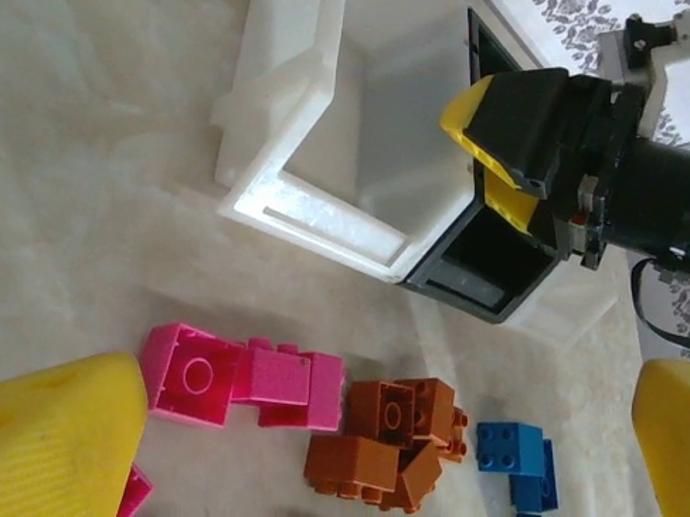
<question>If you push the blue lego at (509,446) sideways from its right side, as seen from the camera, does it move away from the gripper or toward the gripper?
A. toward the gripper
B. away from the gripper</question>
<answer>A</answer>
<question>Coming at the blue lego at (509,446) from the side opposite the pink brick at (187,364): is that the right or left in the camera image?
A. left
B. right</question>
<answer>B</answer>
